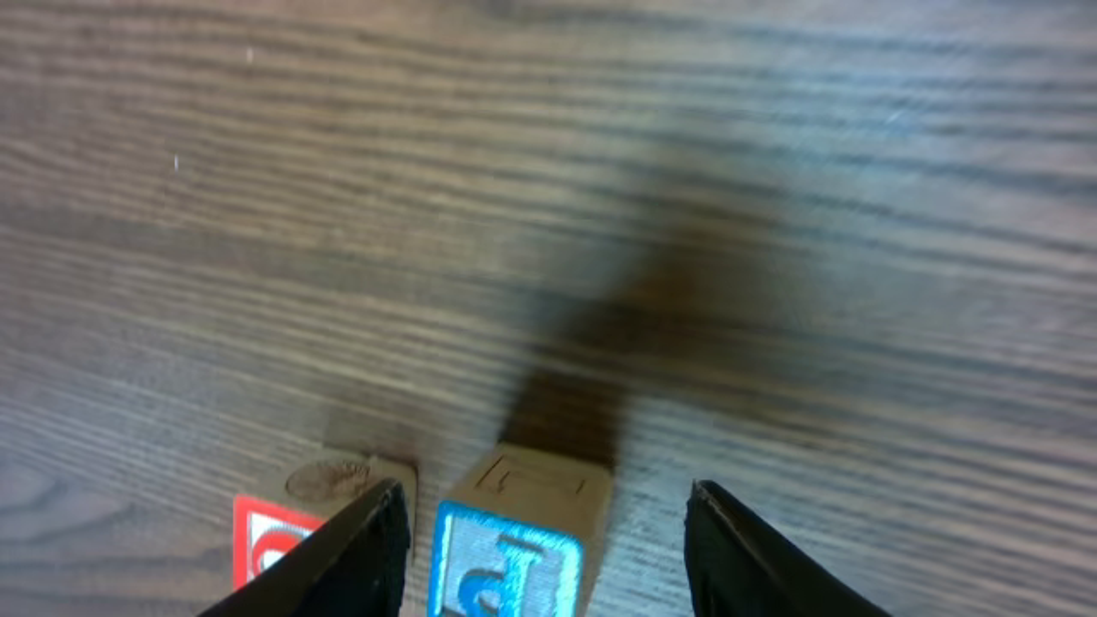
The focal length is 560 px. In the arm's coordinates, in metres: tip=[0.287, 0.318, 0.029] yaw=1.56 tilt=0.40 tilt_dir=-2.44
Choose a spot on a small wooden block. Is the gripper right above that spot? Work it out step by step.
Small wooden block: at (520, 530)
Spot straight below the gripper: (585, 437)
Gap right in the picture ≈ -0.006 m
Gap up in the picture ≈ -0.007 m
Picture right, in the arm's axes = (cos(yaw), sin(yaw)) = (cos(1.56), sin(1.56)) = (0.011, 1.000)
Picture up, in the arm's axes = (-sin(yaw), cos(yaw)) = (-1.000, 0.011)
Move = gap right × picture right + gap up × picture up = -0.006 × (0.011, 1.000) + (-0.007) × (-1.000, 0.011) = (0.007, -0.006) m
New position = tip + move = (0.287, 0.318) + (0.007, -0.006) = (0.294, 0.312) m
Distance to move = √(0.007² + (-0.006)²) = 0.009 m
Lined up (within 0.02 m)? 0.009 < 0.02, so yes
